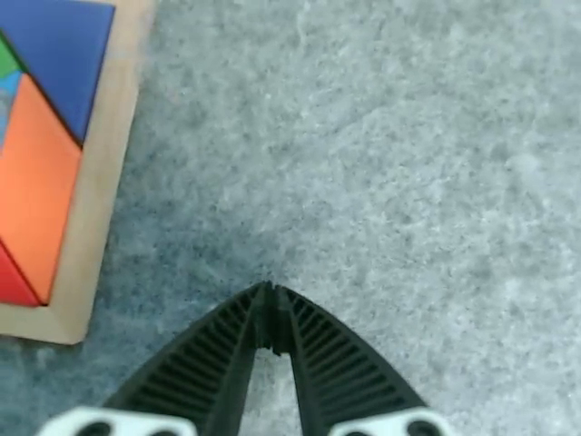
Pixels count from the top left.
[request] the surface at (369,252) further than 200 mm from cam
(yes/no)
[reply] No.
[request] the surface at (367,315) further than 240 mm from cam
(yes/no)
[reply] No.
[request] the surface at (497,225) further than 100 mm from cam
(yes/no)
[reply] Yes.
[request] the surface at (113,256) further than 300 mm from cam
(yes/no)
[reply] No.
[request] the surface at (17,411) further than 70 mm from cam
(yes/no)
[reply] Yes.
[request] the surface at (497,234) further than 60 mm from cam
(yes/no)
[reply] Yes.
